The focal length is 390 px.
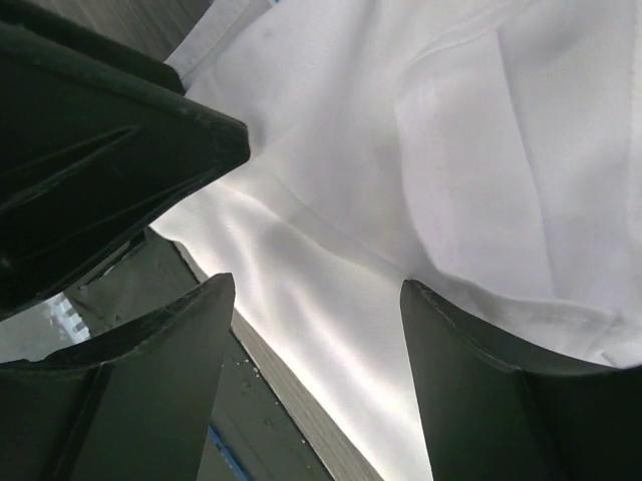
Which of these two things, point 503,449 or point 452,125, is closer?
point 503,449

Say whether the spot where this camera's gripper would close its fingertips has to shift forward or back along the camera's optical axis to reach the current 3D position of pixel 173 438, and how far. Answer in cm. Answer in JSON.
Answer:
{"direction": "back", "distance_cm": 5.8}

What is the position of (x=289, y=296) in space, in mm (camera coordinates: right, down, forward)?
(-16, 26, 185)

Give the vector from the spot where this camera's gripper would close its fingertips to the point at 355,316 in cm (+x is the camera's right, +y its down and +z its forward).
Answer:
(1.7, 1.6, 2.5)

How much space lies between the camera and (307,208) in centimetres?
16.7

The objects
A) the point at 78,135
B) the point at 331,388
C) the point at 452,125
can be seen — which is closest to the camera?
the point at 78,135

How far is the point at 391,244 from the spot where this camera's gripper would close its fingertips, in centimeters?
3.6

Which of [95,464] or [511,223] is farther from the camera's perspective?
[511,223]

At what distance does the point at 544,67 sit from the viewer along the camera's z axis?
12.0 cm

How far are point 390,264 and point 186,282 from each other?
0.371 feet

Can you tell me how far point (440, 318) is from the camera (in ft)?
0.33

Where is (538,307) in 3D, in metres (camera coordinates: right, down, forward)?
(0.078, 0.024, 0.142)

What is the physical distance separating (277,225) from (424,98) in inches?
3.17

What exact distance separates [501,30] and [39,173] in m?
0.14

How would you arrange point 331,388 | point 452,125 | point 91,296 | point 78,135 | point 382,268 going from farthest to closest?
point 91,296, point 331,388, point 382,268, point 452,125, point 78,135

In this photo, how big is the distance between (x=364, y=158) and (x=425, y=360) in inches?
3.04

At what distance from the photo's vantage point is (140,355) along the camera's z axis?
7.4 centimetres

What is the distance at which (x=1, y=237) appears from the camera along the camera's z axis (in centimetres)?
9.2

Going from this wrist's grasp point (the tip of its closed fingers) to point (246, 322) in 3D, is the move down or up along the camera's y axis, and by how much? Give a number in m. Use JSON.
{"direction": "down", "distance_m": 0.024}

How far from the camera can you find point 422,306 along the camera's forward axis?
11.7cm

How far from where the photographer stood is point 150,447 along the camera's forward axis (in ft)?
0.26

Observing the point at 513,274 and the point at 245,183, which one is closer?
the point at 513,274

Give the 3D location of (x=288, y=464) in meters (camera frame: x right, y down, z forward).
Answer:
(-0.020, 0.129, 0.224)

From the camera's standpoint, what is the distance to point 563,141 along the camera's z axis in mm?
124

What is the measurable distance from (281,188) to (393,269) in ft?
0.19

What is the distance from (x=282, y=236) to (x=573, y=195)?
0.11 m

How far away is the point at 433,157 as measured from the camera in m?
0.14
